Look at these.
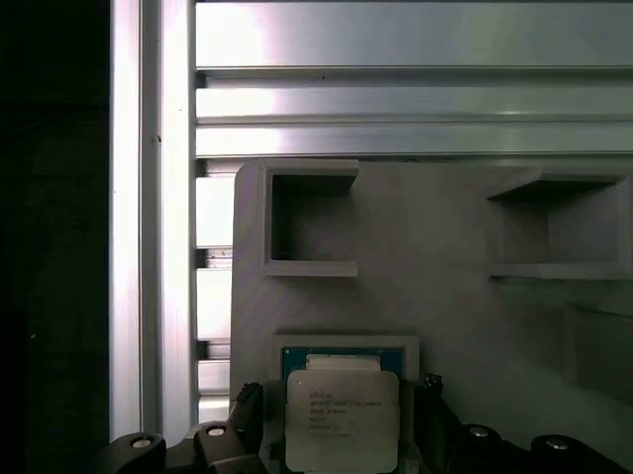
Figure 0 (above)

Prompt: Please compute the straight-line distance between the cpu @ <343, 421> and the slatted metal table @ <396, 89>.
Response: I get 14.2 cm.

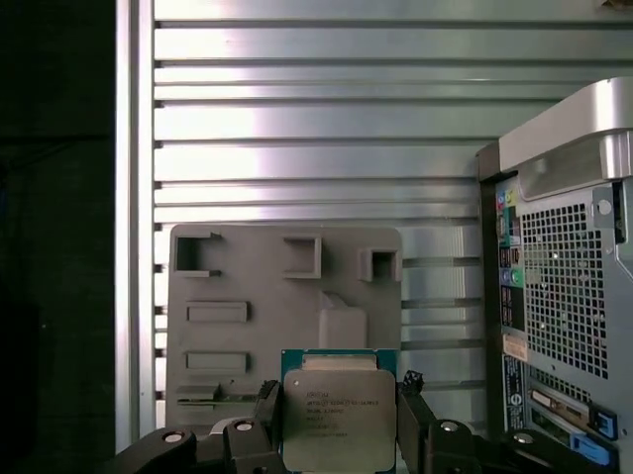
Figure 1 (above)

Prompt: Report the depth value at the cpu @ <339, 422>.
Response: Around 14.6 cm.

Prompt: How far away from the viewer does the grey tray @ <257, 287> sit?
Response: Around 36.7 cm.

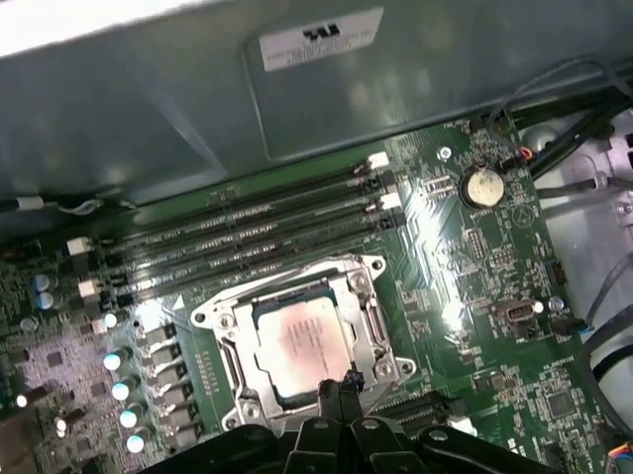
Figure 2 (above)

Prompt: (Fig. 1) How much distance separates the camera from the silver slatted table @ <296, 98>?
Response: Around 38.5 cm.

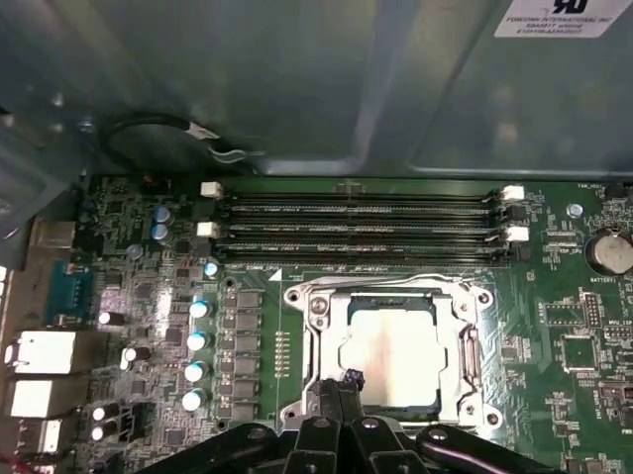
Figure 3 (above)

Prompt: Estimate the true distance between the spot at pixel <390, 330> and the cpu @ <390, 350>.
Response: ~1.0 cm

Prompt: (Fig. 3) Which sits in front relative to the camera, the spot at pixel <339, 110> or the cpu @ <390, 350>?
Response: Going with the spot at pixel <339, 110>.

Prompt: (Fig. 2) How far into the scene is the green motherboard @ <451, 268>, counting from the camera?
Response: It's roughly 20.9 cm from the lens.

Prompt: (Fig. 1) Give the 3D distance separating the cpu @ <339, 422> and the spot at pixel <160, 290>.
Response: 27.5 cm or so.

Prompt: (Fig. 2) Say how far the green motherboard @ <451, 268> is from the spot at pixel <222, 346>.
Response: ~12.6 cm

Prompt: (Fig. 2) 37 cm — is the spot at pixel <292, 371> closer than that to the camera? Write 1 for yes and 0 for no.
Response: 1

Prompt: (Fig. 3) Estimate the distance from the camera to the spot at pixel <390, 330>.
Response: Roughly 18.5 cm.

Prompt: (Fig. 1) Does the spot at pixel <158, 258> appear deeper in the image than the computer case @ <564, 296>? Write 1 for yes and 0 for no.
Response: 1

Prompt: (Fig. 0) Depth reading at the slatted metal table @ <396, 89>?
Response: I'd estimate 17.7 cm.

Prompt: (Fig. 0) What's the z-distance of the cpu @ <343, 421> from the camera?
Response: The cpu @ <343, 421> sits about 14.6 cm away.

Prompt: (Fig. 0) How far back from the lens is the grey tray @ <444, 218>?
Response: The camera is 16.8 cm from the grey tray @ <444, 218>.

